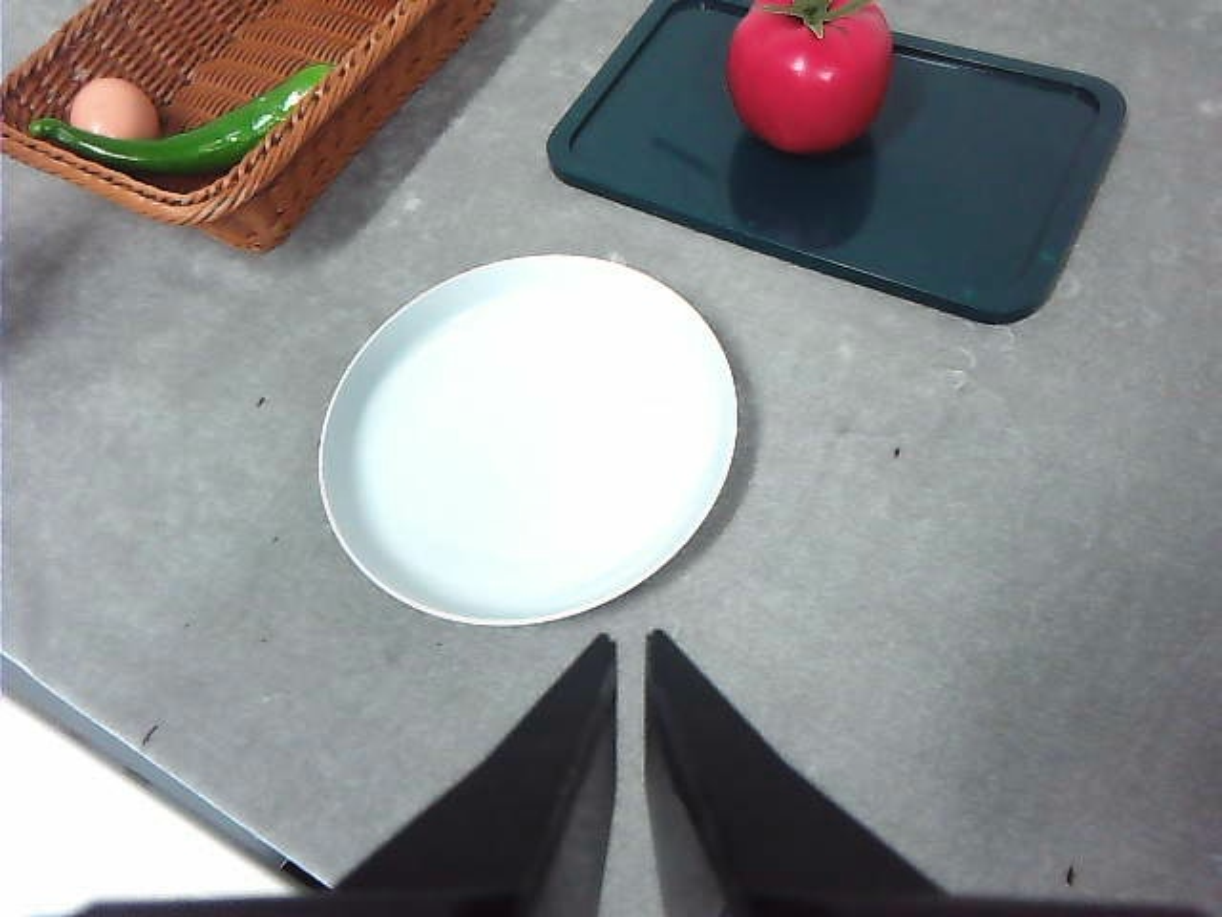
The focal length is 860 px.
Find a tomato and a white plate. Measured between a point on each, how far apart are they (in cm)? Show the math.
Tomato: at (808, 65), depth: about 39.8 cm
White plate: at (527, 447), depth: about 38.6 cm
Difference in the image plane: about 21.7 cm
Depth difference = 39.8 - 38.6 = 1.2 cm
Distance = sqrt(difference in the image plane^2 + depth difference^2) = sqrt(21.7^2 + 1.2^2) = 21.7 cm
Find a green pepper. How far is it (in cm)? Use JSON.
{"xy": [218, 144], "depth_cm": 46.6}
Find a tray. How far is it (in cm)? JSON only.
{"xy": [951, 211], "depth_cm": 42.1}
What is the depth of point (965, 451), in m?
0.36
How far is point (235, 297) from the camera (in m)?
0.46
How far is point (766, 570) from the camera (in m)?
0.35
